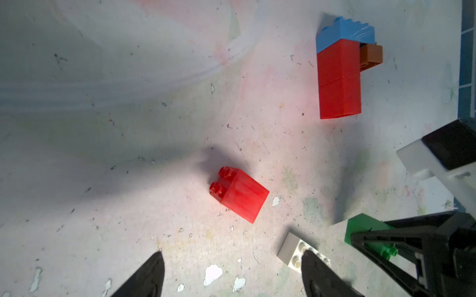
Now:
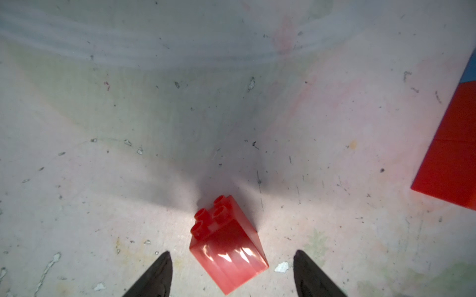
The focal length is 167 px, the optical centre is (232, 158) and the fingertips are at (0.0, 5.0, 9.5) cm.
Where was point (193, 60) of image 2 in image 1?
[169, 84]
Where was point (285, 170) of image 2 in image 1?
[252, 135]
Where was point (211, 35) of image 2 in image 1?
[176, 64]
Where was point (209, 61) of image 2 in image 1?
[180, 82]
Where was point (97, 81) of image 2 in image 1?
[102, 121]
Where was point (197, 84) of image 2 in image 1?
[178, 99]
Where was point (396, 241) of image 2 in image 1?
[327, 153]
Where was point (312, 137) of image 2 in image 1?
[259, 109]
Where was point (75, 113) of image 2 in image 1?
[91, 152]
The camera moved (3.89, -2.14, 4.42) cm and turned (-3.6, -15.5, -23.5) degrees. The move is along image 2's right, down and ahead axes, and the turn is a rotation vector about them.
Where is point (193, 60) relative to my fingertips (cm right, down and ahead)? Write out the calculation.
Match in image 1: (169, 84)
Lens distortion: small
With the camera's turn undone = (169, 84) rotated by (3.6, 15.5, 23.5) degrees = (250, 64)
Disparity in x = 250 - 193 = 57 px
Pixels from centre = 250 - 232 = 18 px
Depth = (focal length · move right - pixels from centre · move ahead) / disparity = (167 · 3.89 - 18 · 4.42) / 57 = (649.63 - 79.56) / 57 = 570.07 / 57 = 10.0 cm
Right of the camera ≈ -2.4 cm
Down from the camera ≈ -5.5 cm
From the fingertips = (right, down, depth) - fingertips = (-2.4, -5.5, 10.0) - (0.0, 5.0, 9.5) = (-2.4, -10.5, 0.5) cm
Between the fingers? no
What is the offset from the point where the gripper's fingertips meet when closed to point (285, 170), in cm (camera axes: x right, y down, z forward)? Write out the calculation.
Match in image 1: (252, 135)
Lens distortion: small, but non-square pixels can throw off triangulation
Depth by eye ≈ 12.0 cm
Right of the camera = (x - centre x) · depth / focal length = (285 - 232) · 12.0 / 167 = 3.8 cm
Down from the camera = (y - centre y) · depth / focal length = (170 - 158) · 12.0 / 167 = 0.9 cm
From the fingertips = (right, down, depth) - fingertips = (3.8, 0.9, 12.0) - (0.0, 5.0, 9.5) = (3.8, -4.1, 2.5) cm
Between the fingers? no
